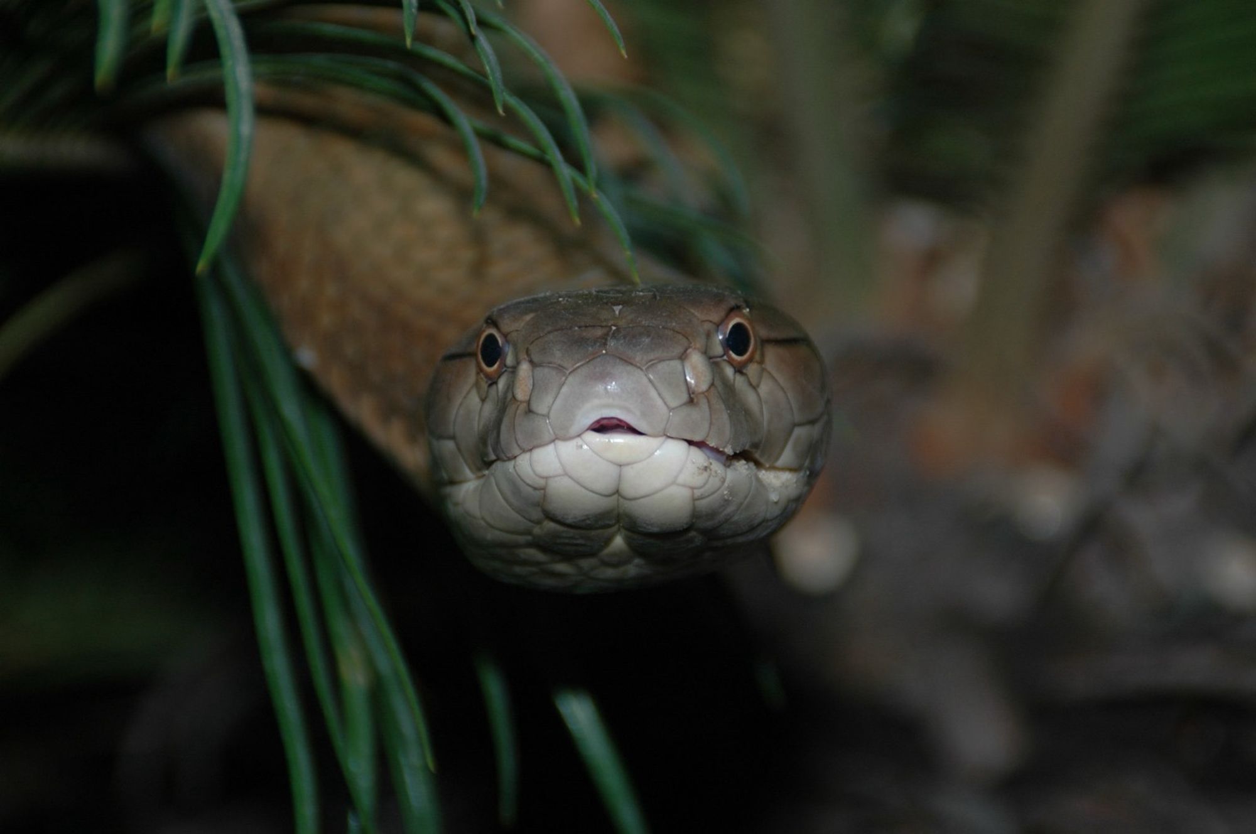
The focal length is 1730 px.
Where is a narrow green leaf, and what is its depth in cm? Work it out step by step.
Pixel: (333, 522)
Opposite edges: (235, 270), (434, 812)
Apparent size = √((434 − 235)² + (812 − 270)²) = 577 px
Physical size ≈ 7.5 cm
Distance from the camera = focal length × physical size ÷ apparent size = 1730 × 7.5 ÷ 577 = 22.5 cm
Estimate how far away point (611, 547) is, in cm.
21.8
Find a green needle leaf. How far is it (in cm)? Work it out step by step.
Pixel: (556, 86)
Opposite edges: (490, 12), (596, 181)
Apparent size = √((596 − 490)² + (181 − 12)²) = 199 px
Physical size ≈ 2.4 cm
Distance from the camera = focal length × physical size ÷ apparent size = 1730 × 2.4 ÷ 199 = 20.9 cm
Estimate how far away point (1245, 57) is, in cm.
32.6
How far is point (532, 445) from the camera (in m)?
0.212
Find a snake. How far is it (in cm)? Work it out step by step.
Pixel: (514, 346)
Opposite edges: (172, 115), (775, 527)
Apparent size = √((775 − 172)² + (527 − 115)²) = 730 px
Physical size ≈ 9.6 cm
Distance from the camera = focal length × physical size ÷ apparent size = 1730 × 9.6 ÷ 730 = 22.8 cm
